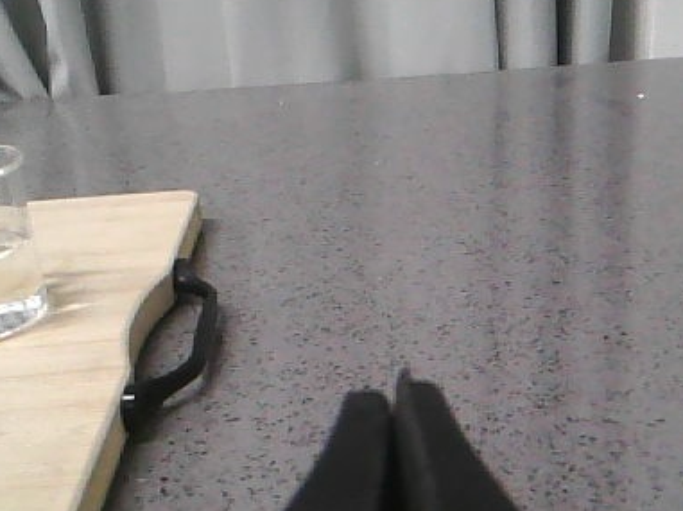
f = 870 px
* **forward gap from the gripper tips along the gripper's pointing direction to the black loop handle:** 6.0 inches
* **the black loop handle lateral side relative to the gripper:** left
